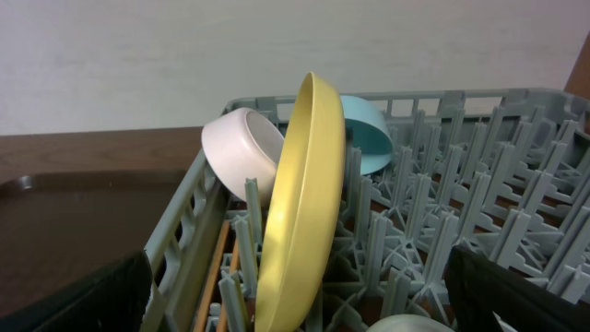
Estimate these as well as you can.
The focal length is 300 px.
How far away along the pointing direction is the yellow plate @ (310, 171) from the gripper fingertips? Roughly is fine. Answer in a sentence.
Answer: Along the tool axis, the yellow plate @ (310, 171) sits beyond the tool tip by 6cm.
